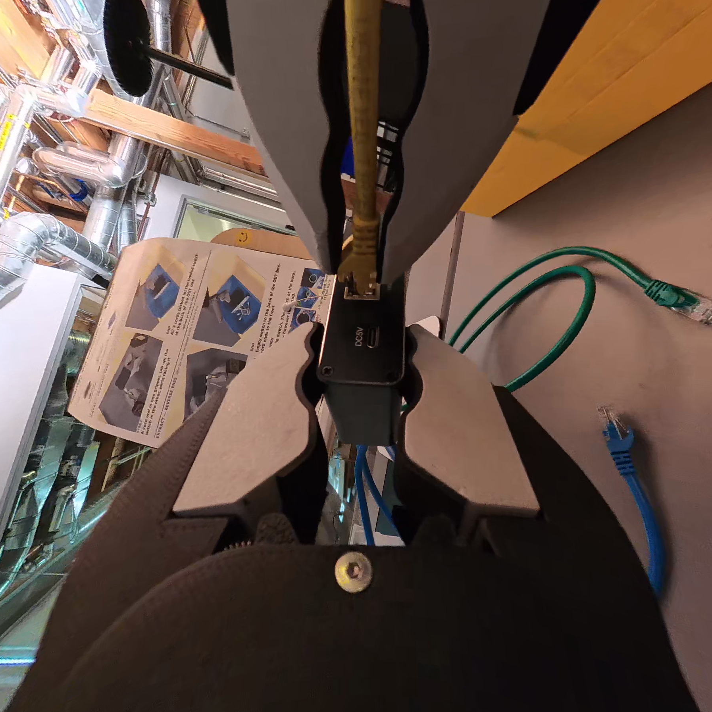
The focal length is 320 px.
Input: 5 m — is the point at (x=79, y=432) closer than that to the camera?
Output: yes
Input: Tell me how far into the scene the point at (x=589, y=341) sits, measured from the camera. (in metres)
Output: 0.227
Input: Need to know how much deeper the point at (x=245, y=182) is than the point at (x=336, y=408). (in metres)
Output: 4.296
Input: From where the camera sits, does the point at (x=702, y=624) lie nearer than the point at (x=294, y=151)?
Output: no
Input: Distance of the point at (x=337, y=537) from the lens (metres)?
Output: 3.248
